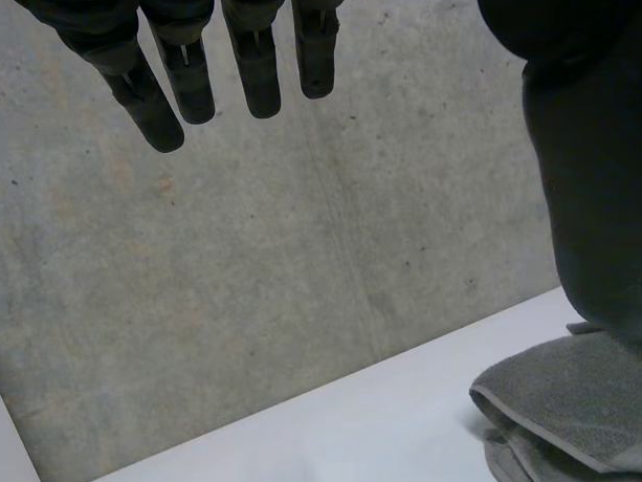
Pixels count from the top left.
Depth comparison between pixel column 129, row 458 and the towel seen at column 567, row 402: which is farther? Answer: Pixel column 129, row 458
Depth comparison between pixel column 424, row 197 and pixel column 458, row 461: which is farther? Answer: Pixel column 424, row 197
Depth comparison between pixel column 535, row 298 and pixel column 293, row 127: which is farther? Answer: Pixel column 535, row 298
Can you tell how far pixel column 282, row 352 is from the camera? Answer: Around 700mm
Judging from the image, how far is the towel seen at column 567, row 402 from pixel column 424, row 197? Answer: Around 431mm
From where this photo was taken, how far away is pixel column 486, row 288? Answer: Around 778mm
